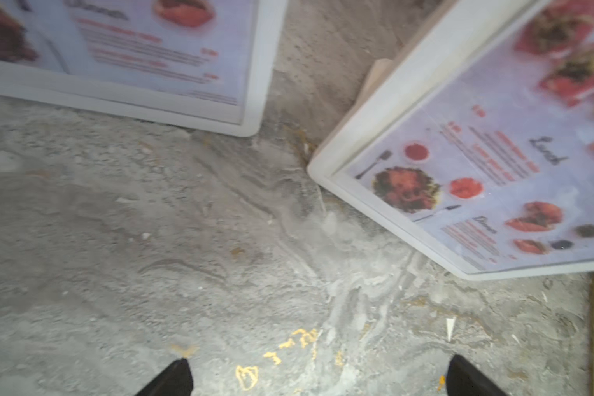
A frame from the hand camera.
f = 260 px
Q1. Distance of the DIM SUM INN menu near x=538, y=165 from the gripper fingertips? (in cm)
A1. 12.3

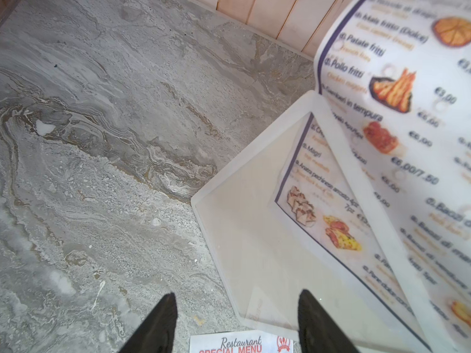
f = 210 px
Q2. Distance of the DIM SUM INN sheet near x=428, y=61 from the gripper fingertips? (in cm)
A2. 12.7

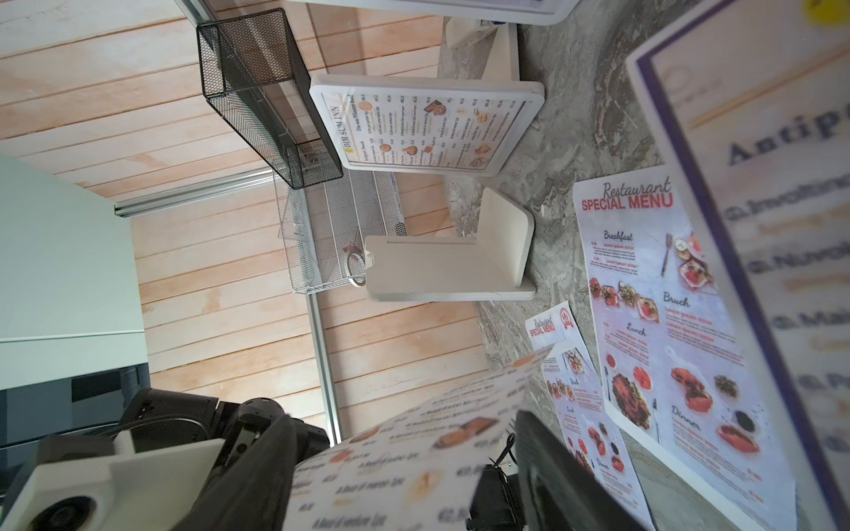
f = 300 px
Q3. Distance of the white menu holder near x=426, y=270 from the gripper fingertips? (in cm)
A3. 32.2

